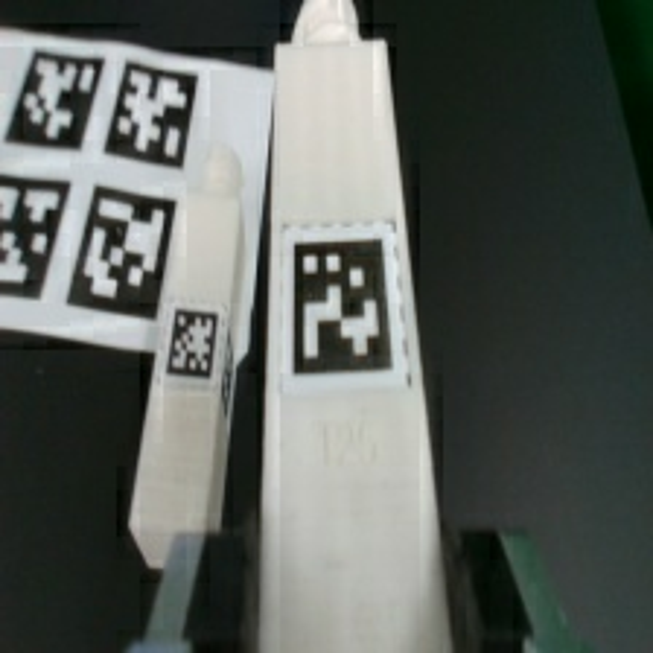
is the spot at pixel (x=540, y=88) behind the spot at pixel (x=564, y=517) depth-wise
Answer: yes
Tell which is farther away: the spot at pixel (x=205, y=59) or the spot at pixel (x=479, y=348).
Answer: the spot at pixel (x=205, y=59)
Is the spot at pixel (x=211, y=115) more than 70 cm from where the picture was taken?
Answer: no
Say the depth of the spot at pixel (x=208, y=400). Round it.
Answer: 20 cm
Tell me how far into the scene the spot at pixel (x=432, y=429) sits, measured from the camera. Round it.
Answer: 24 cm
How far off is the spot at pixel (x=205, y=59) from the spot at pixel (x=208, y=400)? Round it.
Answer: 17 cm
